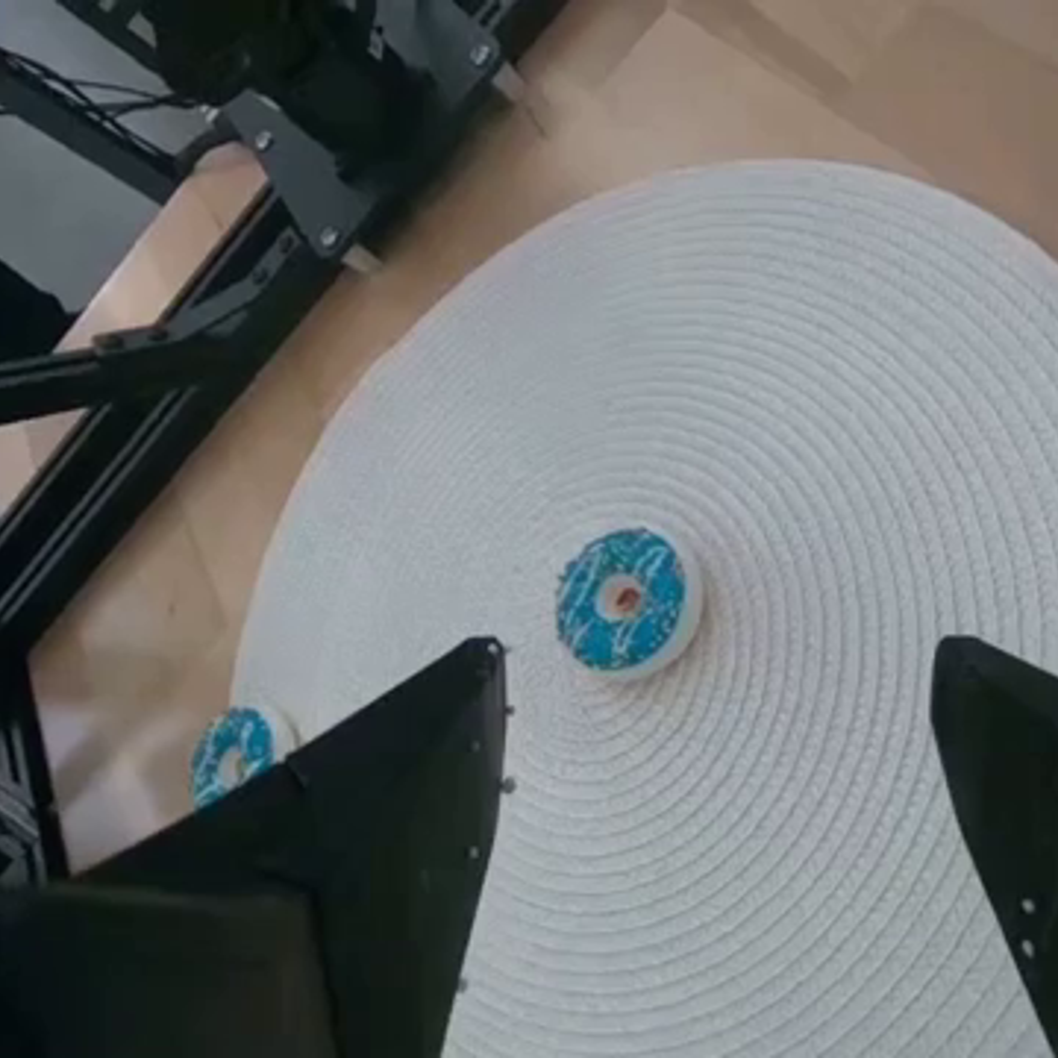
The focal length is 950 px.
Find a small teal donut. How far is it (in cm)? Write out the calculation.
Position in the image: (630, 601)
Edge pixels: (630, 530), (630, 677)
Span in the image = 677 − 530 = 147 px
True span ≈ 4.7 cm
Distance = focal length × true span ÷ span in the image = 950 × 4.7 ÷ 147 = 30.4 cm
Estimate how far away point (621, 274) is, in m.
0.366
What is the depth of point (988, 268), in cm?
28.7
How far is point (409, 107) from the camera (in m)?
0.433
